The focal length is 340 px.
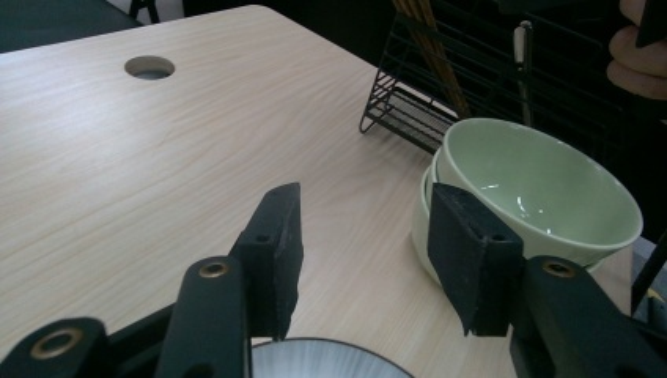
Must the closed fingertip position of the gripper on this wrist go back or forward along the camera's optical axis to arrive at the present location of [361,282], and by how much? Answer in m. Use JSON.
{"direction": "forward", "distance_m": 0.140}

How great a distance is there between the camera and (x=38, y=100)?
30.3cm

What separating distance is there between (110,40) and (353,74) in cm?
29.2

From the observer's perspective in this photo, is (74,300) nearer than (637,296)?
Yes

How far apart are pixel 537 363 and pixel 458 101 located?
30.6 centimetres

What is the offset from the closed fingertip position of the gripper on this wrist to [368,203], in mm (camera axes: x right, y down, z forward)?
(22, 6, 195)

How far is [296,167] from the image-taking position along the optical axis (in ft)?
1.045

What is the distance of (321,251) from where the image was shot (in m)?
0.264

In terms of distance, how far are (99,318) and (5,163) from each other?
0.508 ft

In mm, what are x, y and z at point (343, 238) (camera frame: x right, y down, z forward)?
(8, 40, 276)

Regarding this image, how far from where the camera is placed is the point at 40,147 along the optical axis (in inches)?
10.64

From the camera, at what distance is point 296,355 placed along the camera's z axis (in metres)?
0.177

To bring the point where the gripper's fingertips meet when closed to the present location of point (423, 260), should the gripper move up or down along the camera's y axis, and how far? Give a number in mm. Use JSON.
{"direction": "down", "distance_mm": 47}

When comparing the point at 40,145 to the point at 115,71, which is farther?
the point at 115,71

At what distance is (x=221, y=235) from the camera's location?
0.253m

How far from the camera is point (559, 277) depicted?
0.208 feet

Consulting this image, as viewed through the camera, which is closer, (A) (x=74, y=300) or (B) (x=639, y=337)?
(B) (x=639, y=337)

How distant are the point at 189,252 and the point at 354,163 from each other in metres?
0.174

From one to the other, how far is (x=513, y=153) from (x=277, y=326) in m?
0.256

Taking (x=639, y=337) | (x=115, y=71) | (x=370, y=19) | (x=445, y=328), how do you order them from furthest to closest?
(x=370, y=19) > (x=115, y=71) > (x=445, y=328) > (x=639, y=337)

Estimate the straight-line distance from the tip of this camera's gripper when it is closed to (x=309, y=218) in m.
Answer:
0.172

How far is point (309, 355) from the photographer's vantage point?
17.8 centimetres

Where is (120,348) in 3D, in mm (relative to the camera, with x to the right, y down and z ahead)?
(-35, 26, 56)

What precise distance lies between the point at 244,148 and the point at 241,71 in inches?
5.39

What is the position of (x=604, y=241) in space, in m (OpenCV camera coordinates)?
(0.170, 0.033, 0.212)

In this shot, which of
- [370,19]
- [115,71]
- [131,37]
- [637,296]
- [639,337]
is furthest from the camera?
[370,19]

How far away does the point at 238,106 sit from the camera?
1.185ft
